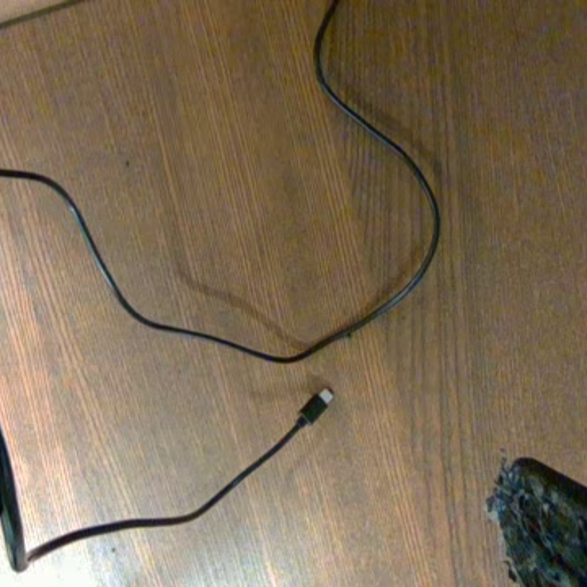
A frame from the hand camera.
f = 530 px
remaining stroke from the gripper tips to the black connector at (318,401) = 18.0 cm
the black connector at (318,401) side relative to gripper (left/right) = right
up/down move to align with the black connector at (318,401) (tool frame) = down: 12.1 cm
